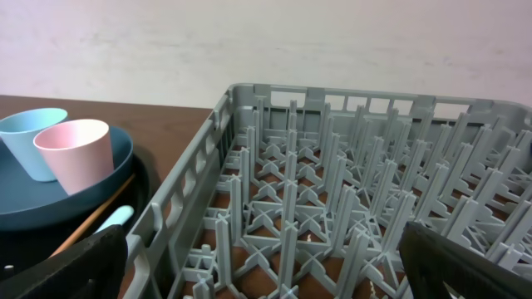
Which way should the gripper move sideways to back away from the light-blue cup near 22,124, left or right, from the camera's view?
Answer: right
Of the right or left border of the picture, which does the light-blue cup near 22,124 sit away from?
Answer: right
